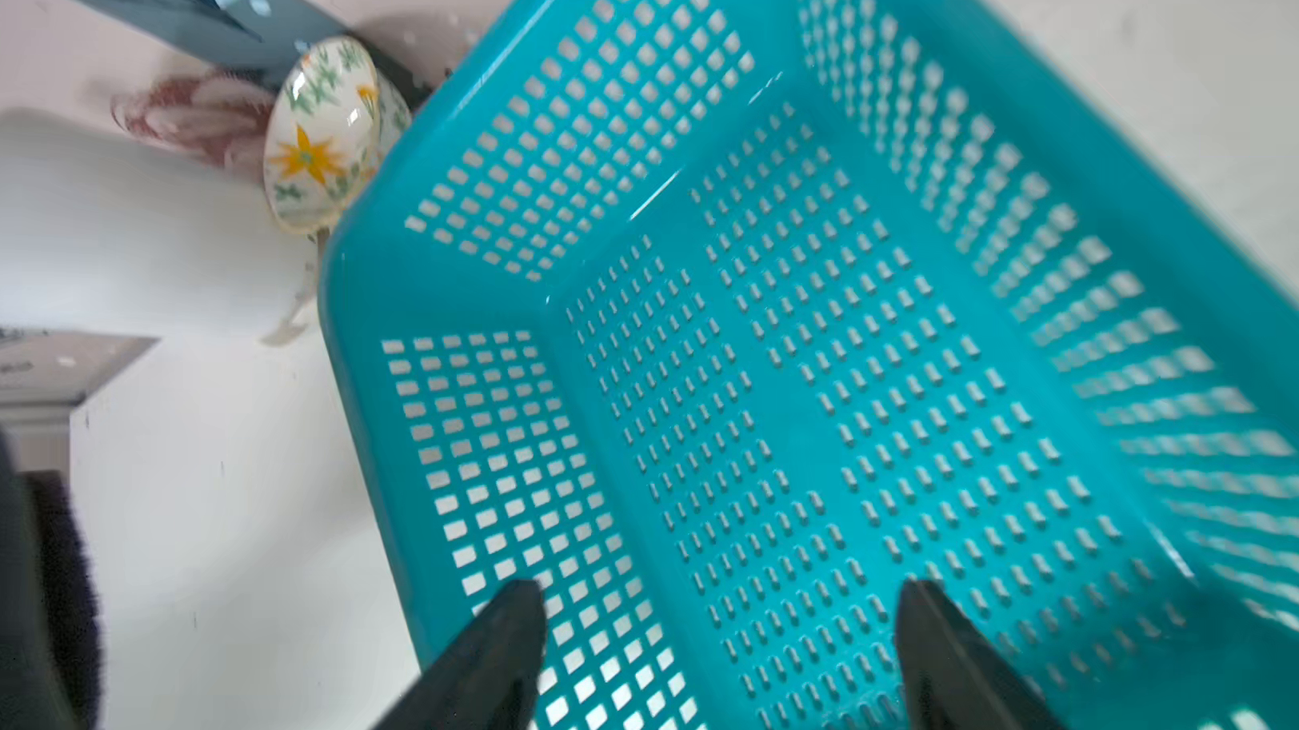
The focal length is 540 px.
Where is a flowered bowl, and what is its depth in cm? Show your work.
Pixel: (325, 137)
Edge pixels: (273, 209), (375, 61)
Size in the image = sqrt((375 - 273)^2 + (209 - 61)^2) = 180 px
Actual size: about 11.2 cm
Distance from the camera = focal length * actual size / size in the image = 540 * 11.2 / 180 = 33.6 cm
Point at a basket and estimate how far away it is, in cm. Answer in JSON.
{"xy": [1242, 340], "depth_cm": 11.9}
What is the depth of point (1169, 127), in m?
0.202
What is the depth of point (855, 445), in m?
0.235
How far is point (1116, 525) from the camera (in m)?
0.194
